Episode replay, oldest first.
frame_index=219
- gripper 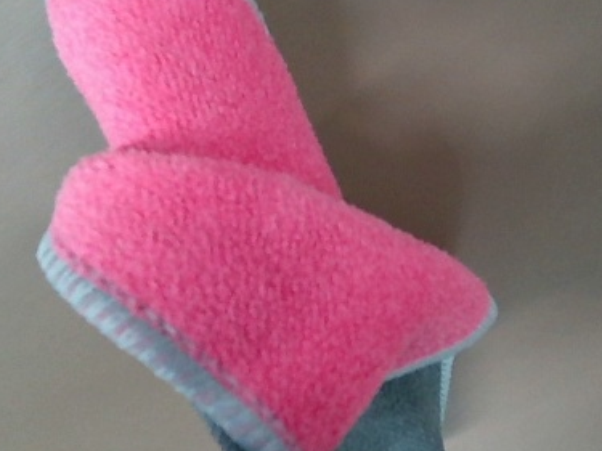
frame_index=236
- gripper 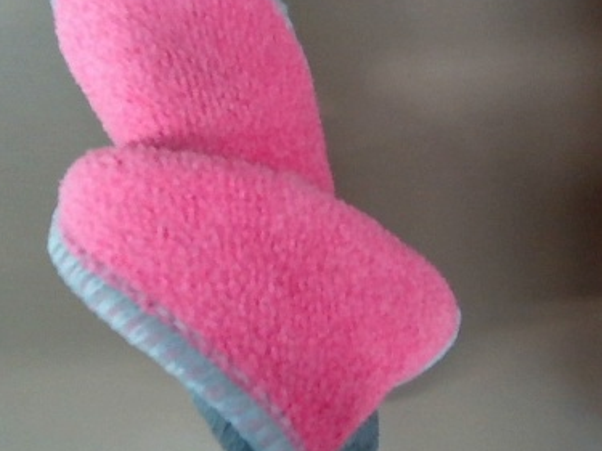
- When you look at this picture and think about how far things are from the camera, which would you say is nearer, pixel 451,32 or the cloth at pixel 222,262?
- The cloth at pixel 222,262
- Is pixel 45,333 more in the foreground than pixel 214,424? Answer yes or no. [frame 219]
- No
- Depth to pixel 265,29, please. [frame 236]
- 14.4 centimetres
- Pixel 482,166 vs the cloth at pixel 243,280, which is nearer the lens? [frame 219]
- The cloth at pixel 243,280
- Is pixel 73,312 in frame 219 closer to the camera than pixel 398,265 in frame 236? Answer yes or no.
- No
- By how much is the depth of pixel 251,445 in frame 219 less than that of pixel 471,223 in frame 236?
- 11.9 centimetres
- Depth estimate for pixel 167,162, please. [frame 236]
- 12.4 centimetres
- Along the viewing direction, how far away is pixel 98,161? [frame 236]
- 12.4 centimetres
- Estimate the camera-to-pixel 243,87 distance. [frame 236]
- 13.9 centimetres
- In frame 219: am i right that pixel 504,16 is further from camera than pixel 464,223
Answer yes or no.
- No
